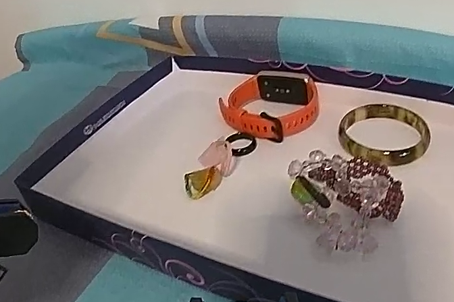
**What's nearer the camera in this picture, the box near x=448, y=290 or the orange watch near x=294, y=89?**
box

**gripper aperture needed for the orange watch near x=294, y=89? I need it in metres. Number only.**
0.07

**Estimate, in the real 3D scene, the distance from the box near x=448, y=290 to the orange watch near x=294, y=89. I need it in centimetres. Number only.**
19

